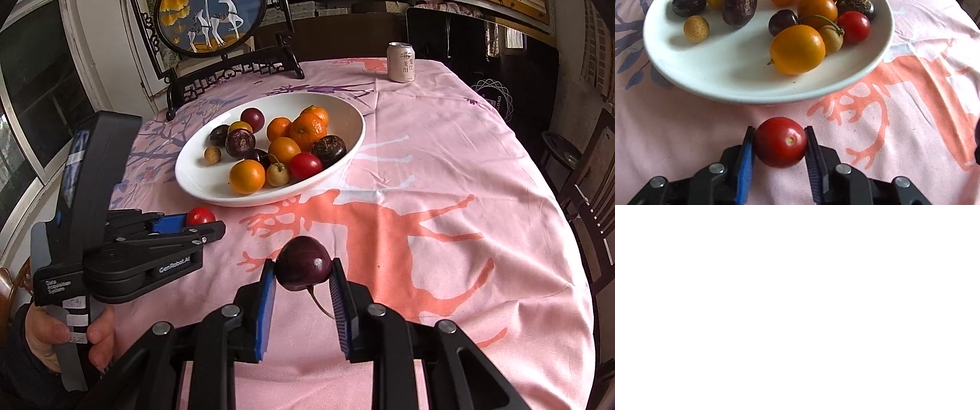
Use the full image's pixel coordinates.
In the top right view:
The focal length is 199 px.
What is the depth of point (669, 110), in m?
0.14
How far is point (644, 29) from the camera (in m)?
0.15
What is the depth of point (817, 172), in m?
0.08
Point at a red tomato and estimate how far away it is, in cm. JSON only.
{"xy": [780, 142], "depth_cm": 9.9}
